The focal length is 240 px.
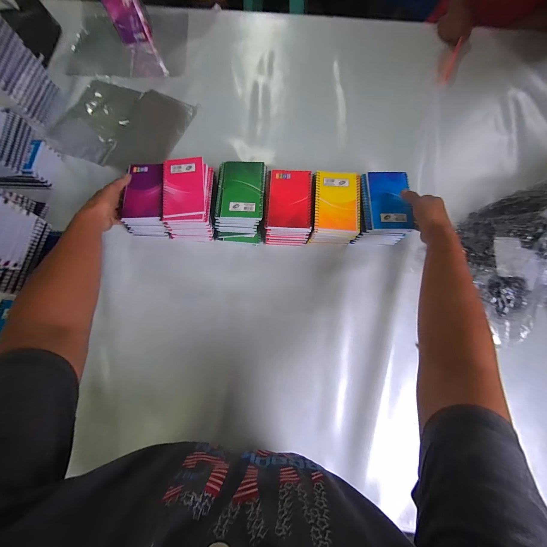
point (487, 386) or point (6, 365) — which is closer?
point (6, 365)

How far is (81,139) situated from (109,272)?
39.8 centimetres

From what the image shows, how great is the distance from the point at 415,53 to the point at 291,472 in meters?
1.055

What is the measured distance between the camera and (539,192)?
0.483m

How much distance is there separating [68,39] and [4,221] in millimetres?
779

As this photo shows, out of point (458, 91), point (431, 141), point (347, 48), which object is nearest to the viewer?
point (431, 141)

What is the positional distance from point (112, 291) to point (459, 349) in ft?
1.989

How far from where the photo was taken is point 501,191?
60.7cm

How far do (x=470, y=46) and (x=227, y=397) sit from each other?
1142 millimetres

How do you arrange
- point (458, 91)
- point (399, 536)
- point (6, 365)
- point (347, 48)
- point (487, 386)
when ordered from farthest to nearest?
point (347, 48)
point (458, 91)
point (487, 386)
point (6, 365)
point (399, 536)

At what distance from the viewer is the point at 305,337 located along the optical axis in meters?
0.482

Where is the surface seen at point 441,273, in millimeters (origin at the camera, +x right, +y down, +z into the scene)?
(241, 0, 339)

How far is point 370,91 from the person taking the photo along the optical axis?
68.8 cm

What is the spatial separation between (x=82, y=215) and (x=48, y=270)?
0.116m

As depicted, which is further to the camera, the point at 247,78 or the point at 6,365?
the point at 247,78

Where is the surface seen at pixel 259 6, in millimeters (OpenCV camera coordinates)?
(-81, -1586, 1408)

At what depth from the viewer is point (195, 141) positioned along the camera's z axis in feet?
2.055

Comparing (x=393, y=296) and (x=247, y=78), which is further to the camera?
(x=247, y=78)

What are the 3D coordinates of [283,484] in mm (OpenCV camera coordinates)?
(11, 222, 250)

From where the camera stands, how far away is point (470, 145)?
0.643 m

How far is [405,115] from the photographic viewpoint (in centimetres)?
65.5

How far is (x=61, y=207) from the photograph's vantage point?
0.554m

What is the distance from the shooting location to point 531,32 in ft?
2.319
